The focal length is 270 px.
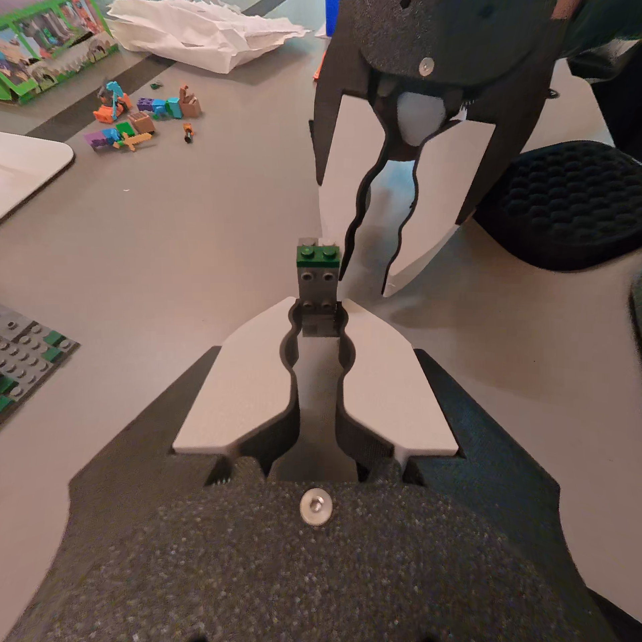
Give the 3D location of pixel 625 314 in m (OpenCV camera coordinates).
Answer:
(0.218, -0.005, 0.192)

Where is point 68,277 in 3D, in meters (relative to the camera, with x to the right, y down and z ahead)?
(-0.184, -0.032, 0.197)

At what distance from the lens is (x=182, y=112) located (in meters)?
0.308

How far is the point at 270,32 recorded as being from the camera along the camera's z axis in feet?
1.224

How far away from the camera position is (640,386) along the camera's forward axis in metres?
0.167

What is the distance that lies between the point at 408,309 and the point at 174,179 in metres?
0.246

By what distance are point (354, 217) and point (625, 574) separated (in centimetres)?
21.2

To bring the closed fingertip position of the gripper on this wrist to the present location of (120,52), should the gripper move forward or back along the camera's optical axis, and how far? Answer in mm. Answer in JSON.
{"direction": "forward", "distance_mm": 252}

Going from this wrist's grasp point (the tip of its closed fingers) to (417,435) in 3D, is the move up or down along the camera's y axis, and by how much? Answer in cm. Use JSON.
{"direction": "down", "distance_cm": 3.7}

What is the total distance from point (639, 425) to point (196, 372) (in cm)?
23.7

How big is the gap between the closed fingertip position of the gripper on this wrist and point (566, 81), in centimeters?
53.9

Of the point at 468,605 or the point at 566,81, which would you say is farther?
the point at 566,81

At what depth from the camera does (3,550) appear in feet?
0.400

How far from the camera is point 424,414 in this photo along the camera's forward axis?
0.234ft

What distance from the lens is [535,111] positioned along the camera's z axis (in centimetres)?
10.8

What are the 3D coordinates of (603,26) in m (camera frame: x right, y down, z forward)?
(0.157, -0.164, 0.150)

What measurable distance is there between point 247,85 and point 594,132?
1.403 ft

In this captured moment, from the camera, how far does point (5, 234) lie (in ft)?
0.707

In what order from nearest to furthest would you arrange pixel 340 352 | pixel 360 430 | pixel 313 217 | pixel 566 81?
1. pixel 360 430
2. pixel 340 352
3. pixel 313 217
4. pixel 566 81

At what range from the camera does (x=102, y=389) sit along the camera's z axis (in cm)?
15.8

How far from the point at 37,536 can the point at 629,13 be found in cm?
40.5

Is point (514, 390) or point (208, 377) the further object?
point (514, 390)

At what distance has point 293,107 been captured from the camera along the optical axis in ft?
1.080

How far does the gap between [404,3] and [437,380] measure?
0.146 metres

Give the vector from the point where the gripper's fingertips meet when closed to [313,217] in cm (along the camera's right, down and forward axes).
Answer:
(-0.5, -8.1, 9.1)

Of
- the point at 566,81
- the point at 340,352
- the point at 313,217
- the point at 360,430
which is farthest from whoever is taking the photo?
the point at 566,81
